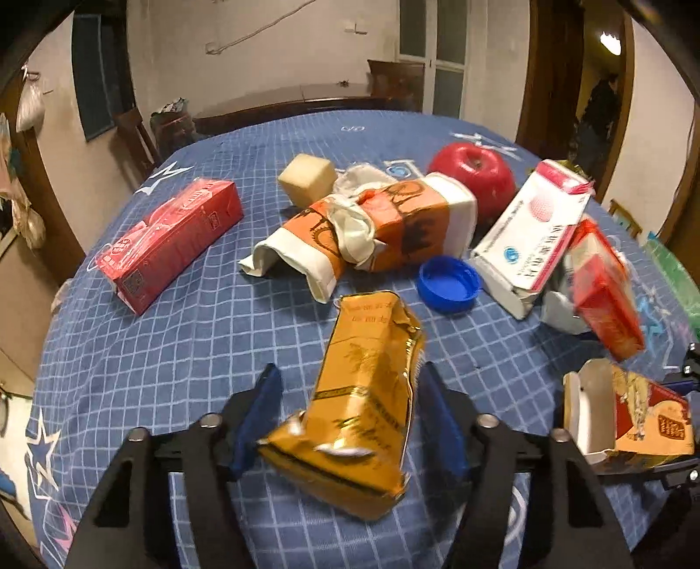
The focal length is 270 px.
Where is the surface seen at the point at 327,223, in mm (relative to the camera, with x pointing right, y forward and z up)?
(-15, 175, 51)

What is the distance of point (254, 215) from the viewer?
0.244 m

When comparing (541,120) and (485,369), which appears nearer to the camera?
(485,369)

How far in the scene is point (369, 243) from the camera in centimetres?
16.4

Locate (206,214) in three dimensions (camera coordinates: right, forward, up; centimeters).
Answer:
(-12.5, 20.1, 7.3)

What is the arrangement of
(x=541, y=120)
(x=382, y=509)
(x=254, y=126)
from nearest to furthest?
(x=382, y=509) → (x=254, y=126) → (x=541, y=120)

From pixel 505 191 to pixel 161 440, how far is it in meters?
0.269

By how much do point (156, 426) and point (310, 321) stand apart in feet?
0.389

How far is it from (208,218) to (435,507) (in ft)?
0.847

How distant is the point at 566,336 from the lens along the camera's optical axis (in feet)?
0.484

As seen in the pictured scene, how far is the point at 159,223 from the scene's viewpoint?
185 mm

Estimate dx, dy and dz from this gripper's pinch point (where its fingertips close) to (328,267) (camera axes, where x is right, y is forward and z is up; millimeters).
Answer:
(-13, 32, 54)

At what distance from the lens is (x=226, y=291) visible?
181 mm

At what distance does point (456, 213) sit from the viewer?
16.7cm

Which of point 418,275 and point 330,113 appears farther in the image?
point 330,113

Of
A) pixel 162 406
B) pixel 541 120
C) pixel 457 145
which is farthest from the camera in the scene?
pixel 541 120

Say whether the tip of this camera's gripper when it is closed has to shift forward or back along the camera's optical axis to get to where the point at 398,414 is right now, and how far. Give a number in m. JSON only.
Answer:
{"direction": "back", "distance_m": 0.028}

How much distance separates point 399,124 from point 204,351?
0.546 m

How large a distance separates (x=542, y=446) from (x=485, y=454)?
0.024m

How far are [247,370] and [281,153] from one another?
0.352m

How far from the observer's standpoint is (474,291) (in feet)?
0.544

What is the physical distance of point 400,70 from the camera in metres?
1.330

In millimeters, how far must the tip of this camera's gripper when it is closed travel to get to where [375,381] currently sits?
35

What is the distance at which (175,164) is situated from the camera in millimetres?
396

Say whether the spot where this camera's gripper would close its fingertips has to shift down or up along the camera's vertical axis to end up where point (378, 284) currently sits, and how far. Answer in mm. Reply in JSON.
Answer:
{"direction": "up", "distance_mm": 44}

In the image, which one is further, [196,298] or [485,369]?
[196,298]

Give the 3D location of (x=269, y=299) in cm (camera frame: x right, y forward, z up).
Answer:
(-5.5, 17.6, -0.1)
